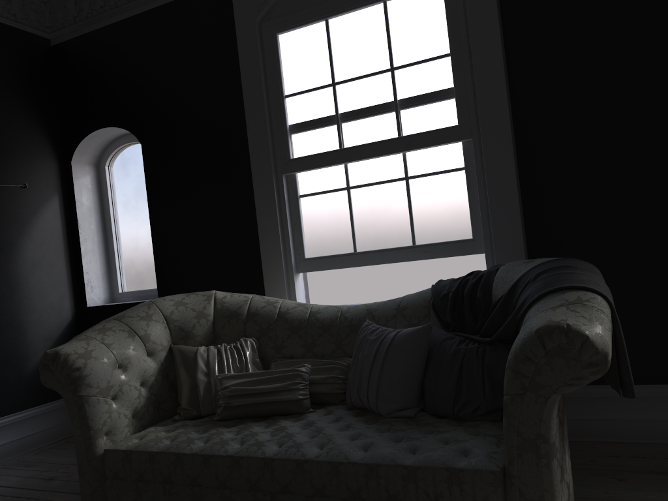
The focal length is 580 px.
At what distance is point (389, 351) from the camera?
2.88m

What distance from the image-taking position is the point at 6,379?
453 centimetres

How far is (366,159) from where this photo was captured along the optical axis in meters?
3.91

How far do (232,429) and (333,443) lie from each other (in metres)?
0.64

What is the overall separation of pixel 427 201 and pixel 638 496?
203 centimetres

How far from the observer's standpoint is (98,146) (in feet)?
17.5

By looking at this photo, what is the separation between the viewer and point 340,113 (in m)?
3.98

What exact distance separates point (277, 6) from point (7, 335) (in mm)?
3279

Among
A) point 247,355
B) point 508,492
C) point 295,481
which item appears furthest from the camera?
point 247,355

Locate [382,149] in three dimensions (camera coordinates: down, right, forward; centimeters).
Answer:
(-75, 32, 384)

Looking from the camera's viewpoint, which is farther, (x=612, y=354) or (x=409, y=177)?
(x=409, y=177)

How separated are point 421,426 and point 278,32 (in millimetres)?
2936

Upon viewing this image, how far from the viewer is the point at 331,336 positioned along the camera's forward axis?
11.2 ft

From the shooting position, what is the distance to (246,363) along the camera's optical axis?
3.39 meters

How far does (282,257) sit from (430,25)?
1.84 m

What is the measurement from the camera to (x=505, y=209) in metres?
3.50

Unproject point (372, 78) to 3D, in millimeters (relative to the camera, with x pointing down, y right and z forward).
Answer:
(-1229, 256, 3876)

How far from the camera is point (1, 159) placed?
4687 millimetres

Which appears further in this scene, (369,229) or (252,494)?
(369,229)

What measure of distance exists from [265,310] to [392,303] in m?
0.82

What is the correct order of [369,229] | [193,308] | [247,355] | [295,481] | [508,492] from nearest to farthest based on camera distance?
[508,492], [295,481], [247,355], [193,308], [369,229]

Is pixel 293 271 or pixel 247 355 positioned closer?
pixel 247 355

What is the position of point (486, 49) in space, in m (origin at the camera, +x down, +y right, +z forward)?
(-1.28, 0.92, 3.50)
